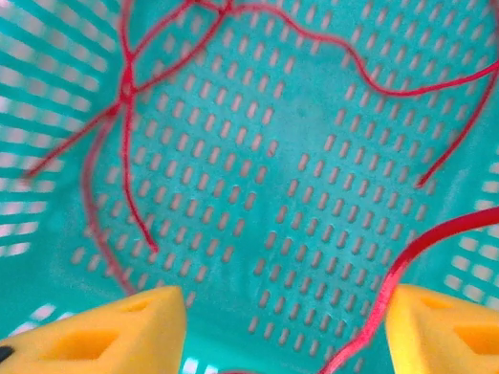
In the pointing direction, the distance still to close between the jaws and the teal basket at pixel (277, 169) is 110 millimetres.
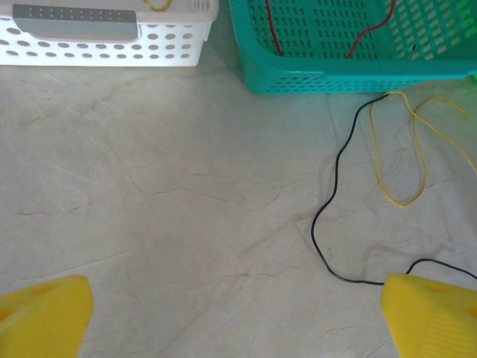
In the pointing direction, the distance still to close between the jaws and the white basket at pixel (171, 36) is 205 millimetres.
